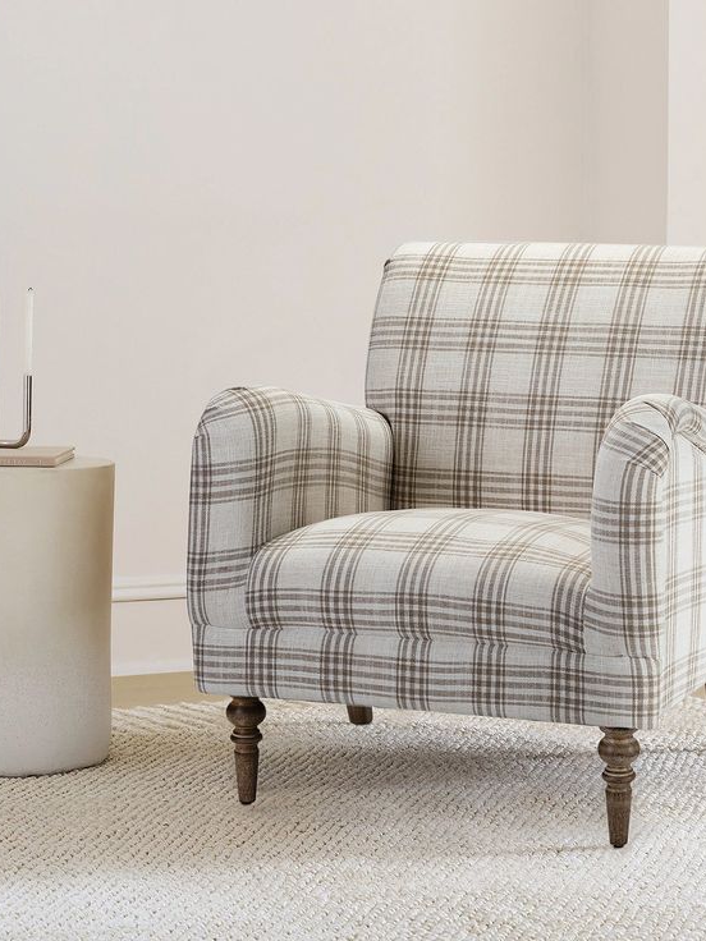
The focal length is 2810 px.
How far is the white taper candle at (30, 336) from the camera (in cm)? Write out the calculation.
Edge pixels: (30, 288), (28, 374)
True size: about 13.1 cm
Apparent size = sqrt((30 - 28)^2 + (374 - 288)^2) = 86 px
Depth = focal length * true size / apparent size = 2810 * 13.1 / 86 = 428.0 cm
